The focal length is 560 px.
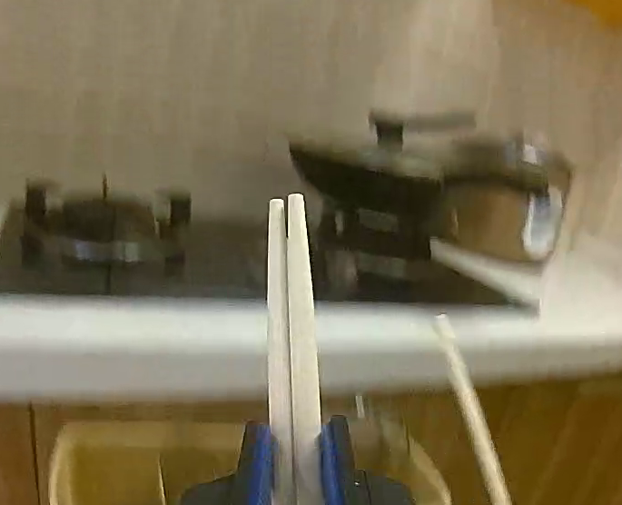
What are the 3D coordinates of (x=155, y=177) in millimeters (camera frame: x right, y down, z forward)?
(-279, -138, 981)

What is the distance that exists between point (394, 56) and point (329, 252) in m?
0.523

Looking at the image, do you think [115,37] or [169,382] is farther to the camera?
[115,37]

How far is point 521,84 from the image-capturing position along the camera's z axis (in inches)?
50.20

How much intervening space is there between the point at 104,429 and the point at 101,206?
1.583 ft

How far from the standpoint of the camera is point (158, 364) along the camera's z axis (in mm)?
443

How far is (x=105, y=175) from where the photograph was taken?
3.079 ft

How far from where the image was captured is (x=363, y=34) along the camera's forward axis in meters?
1.070

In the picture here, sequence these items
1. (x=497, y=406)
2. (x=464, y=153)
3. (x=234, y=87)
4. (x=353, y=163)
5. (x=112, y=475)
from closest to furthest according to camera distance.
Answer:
(x=112, y=475), (x=497, y=406), (x=353, y=163), (x=234, y=87), (x=464, y=153)

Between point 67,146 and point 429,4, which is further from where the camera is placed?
point 429,4

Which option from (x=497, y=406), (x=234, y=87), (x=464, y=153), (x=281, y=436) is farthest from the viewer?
(x=464, y=153)

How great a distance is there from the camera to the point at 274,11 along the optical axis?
3.220 feet

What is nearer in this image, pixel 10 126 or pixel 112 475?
pixel 112 475

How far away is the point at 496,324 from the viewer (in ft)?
2.194

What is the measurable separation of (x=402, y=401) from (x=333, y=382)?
11.2 cm

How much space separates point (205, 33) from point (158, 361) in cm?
69.9

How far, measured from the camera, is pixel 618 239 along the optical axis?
1.365 metres

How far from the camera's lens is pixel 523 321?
714 millimetres

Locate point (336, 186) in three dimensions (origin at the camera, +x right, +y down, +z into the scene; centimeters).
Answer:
(3.7, -9.6, 81.5)

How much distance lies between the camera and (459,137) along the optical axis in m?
1.232

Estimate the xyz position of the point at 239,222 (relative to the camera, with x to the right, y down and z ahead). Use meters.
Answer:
(-0.122, -0.053, 0.951)

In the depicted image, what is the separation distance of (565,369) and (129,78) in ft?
2.731
